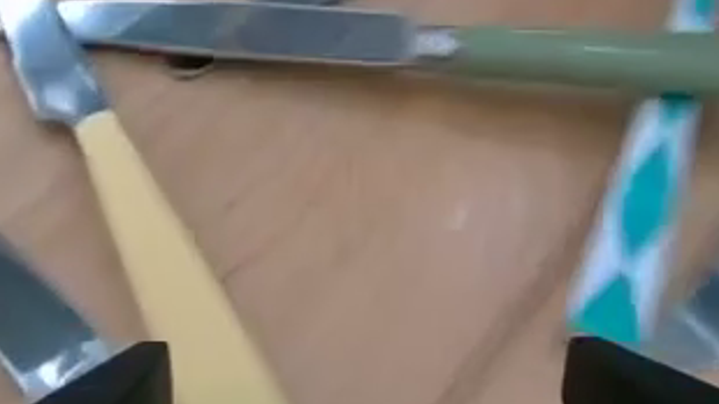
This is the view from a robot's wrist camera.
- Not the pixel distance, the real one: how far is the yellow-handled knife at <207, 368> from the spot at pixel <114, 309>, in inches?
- The distance is about 1.0 inches.
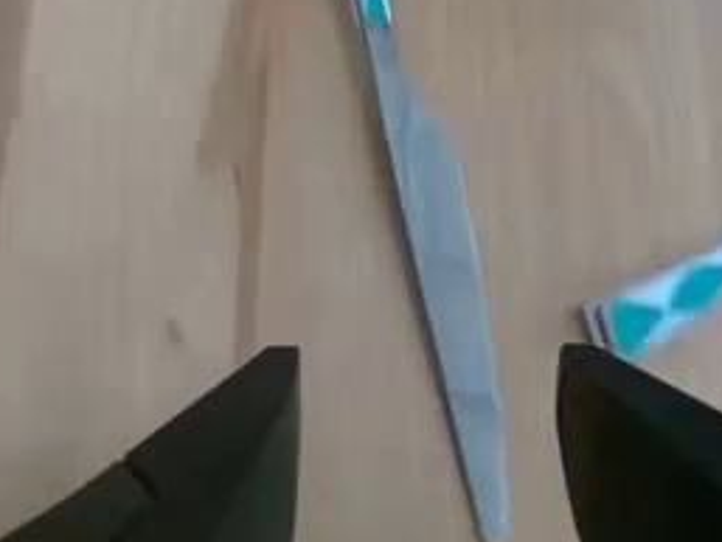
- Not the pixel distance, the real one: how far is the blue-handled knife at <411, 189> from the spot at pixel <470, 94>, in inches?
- The distance is about 1.4 inches.
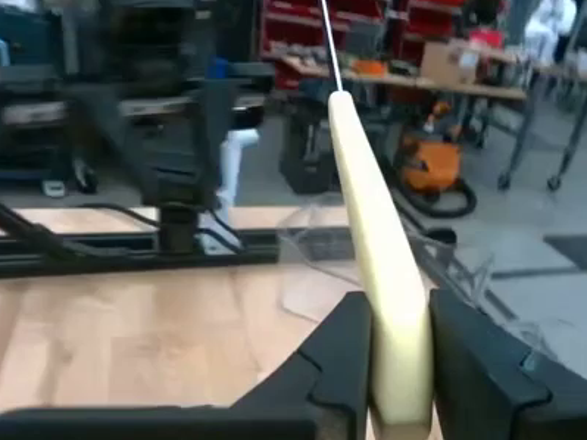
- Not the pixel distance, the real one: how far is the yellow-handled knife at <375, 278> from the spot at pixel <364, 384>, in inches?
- The distance is about 1.5 inches.
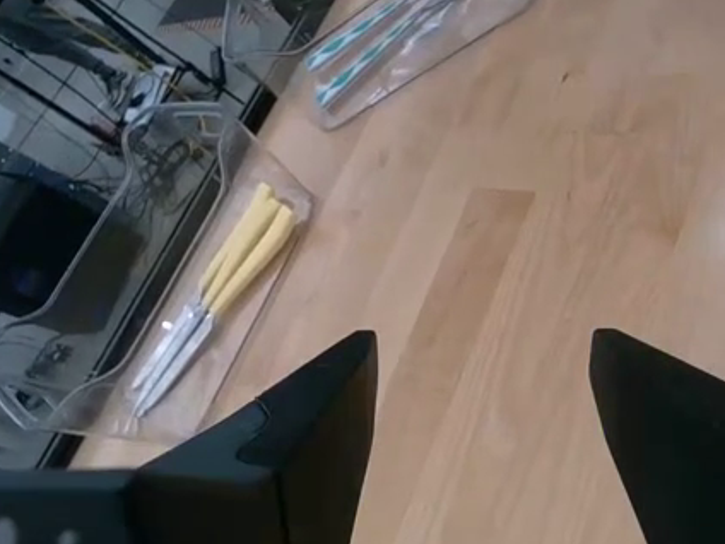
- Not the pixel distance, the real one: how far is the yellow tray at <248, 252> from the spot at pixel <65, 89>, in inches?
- The distance is about 123.4 inches.
